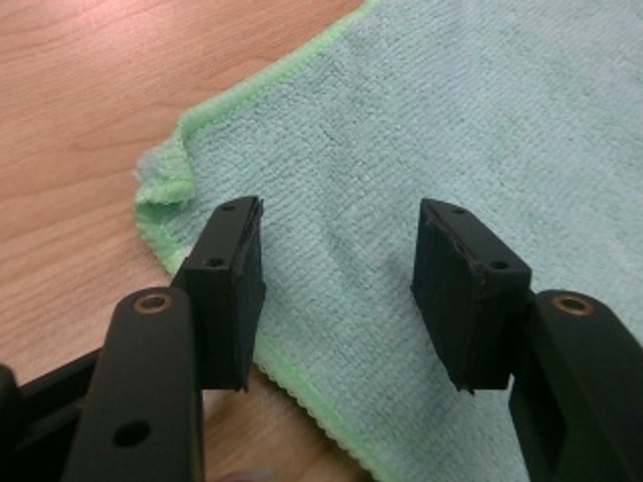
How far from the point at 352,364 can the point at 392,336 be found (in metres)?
0.01

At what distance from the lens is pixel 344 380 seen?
0.09m

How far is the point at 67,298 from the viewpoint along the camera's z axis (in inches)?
4.04

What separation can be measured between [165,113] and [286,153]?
0.04m

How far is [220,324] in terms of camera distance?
73 millimetres

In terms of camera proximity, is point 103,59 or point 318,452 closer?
point 318,452

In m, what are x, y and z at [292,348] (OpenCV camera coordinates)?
(-0.006, 0.023, 0.093)

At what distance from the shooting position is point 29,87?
0.412 ft

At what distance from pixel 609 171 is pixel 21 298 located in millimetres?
162

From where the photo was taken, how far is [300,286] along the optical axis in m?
0.10

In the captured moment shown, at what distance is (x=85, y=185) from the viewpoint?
0.377ft

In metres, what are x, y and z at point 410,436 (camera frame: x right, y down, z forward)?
(0.018, 0.040, 0.089)

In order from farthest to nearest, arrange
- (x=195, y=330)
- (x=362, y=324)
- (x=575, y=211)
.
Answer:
(x=575, y=211)
(x=362, y=324)
(x=195, y=330)

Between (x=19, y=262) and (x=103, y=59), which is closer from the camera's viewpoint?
(x=19, y=262)

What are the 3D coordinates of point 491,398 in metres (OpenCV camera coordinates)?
(0.037, 0.034, 0.095)

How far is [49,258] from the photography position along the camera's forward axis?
0.11 metres

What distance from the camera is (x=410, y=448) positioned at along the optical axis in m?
0.09

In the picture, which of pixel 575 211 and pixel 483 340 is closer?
pixel 483 340

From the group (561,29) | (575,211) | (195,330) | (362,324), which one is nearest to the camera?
(195,330)

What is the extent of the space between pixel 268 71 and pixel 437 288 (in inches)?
3.08

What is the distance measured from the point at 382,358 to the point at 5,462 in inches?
2.63

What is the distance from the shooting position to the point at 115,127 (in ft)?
0.41
